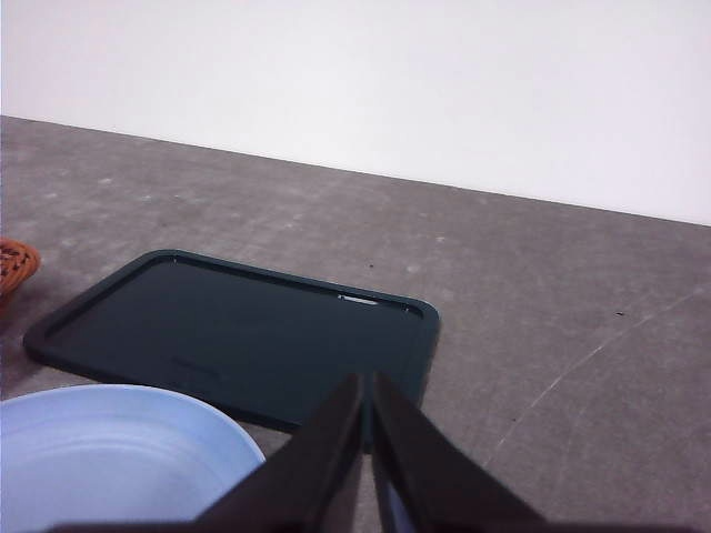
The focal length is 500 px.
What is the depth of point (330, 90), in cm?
71.6
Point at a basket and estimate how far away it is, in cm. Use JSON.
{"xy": [18, 258], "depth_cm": 31.8}
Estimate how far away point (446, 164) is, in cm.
71.9
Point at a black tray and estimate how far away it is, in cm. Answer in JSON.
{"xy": [256, 341], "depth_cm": 35.4}
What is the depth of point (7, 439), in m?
0.262
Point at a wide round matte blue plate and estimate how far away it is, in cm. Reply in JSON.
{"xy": [94, 452], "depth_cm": 27.0}
